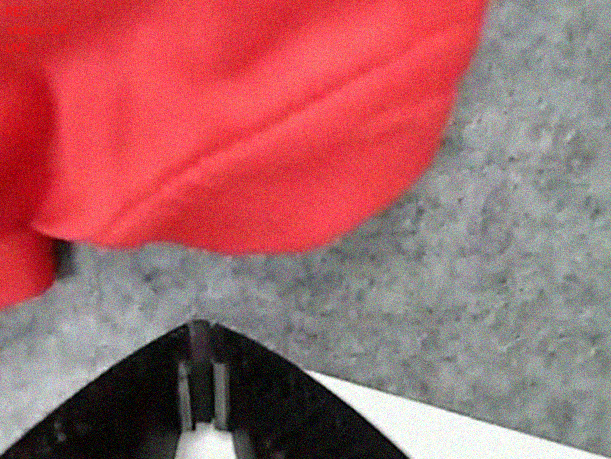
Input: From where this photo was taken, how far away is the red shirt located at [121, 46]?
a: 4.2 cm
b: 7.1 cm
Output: b: 7.1 cm
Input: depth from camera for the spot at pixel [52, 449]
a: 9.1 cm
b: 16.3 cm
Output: a: 9.1 cm
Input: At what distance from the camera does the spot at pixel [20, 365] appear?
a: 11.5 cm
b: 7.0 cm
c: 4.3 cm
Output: a: 11.5 cm
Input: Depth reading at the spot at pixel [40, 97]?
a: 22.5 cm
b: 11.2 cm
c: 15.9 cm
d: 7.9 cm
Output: d: 7.9 cm
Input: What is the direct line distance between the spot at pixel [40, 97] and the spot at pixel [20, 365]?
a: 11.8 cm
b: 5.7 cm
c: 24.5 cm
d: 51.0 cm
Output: b: 5.7 cm
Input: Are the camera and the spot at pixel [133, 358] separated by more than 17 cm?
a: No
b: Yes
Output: a: No
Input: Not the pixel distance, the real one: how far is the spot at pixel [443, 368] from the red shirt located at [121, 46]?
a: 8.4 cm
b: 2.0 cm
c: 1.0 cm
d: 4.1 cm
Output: a: 8.4 cm
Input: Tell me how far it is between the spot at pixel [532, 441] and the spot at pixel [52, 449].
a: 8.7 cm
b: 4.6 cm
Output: a: 8.7 cm
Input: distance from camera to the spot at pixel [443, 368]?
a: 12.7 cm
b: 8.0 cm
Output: a: 12.7 cm
